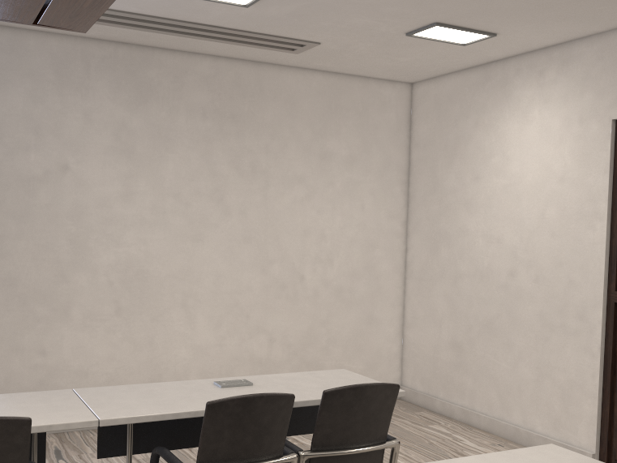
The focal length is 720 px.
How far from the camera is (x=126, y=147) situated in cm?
545

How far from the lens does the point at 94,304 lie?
5.35 m

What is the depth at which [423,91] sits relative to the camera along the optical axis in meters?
6.59

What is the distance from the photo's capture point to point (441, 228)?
248 inches

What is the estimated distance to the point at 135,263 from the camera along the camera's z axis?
5.51 m

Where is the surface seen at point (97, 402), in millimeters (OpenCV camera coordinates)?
(-925, 751, 3095)

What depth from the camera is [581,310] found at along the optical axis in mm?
4989

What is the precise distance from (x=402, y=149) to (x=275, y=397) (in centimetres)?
430

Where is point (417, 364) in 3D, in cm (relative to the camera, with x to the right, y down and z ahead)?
(99, 121, 654)

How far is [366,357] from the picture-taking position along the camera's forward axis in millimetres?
6558

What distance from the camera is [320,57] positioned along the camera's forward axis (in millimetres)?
5802

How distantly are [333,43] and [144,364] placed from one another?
112 inches

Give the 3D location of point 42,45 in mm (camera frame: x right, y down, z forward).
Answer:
(-1914, -1341, 5150)

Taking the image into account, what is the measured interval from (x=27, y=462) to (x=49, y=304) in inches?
117

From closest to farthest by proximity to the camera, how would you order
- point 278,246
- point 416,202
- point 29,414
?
point 29,414
point 278,246
point 416,202

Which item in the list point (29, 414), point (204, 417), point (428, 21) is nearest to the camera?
point (204, 417)

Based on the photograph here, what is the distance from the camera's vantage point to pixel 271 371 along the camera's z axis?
6090 millimetres

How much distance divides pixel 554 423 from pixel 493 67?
2.76 m

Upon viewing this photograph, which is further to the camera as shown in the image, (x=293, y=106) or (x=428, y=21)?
(x=293, y=106)

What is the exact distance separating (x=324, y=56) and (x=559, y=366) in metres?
2.93

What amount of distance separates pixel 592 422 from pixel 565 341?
0.57m

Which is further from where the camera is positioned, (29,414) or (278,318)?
(278,318)

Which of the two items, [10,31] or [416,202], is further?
[416,202]
